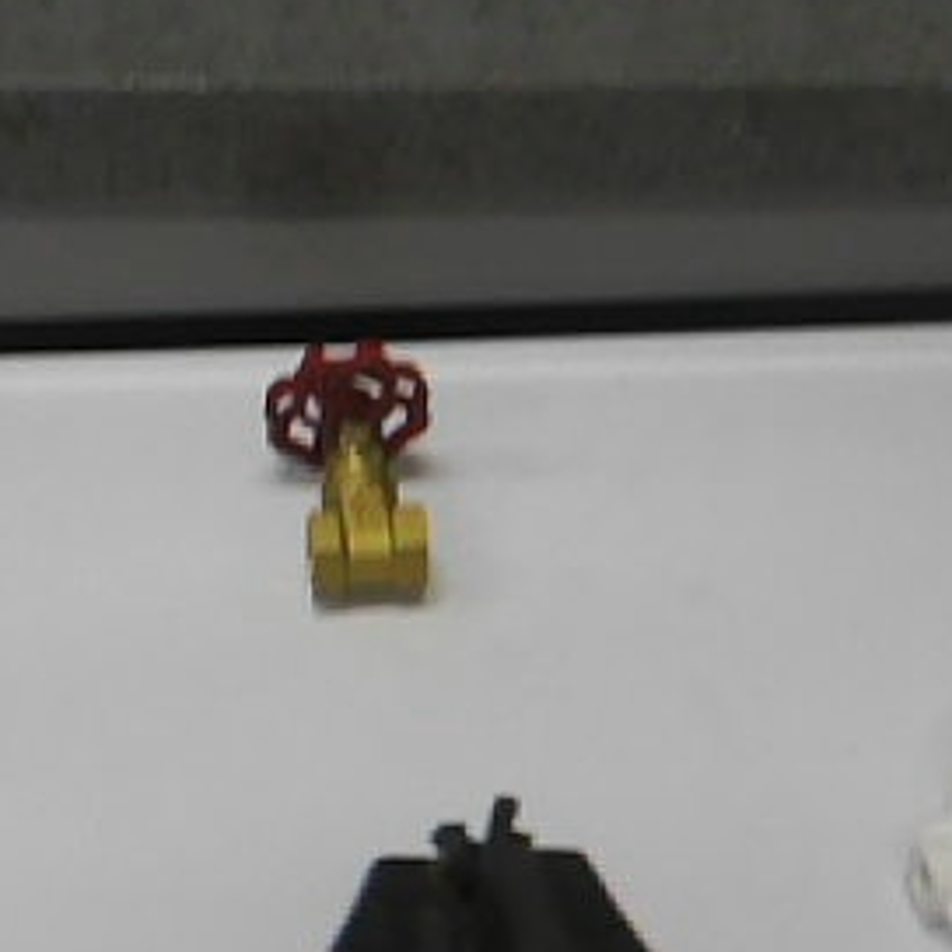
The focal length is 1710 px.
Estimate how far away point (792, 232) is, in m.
0.607
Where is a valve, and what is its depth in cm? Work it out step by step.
Position in the image: (344, 414)
Endpoints: (348, 348), (348, 600)
Size in the image = 600 - 348 = 252 px
Actual size ≈ 7.7 cm
Depth = focal length * actual size / size in the image = 1710 * 7.7 / 252 = 52.2 cm
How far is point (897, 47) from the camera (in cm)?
56.2
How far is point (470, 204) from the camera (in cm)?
57.8
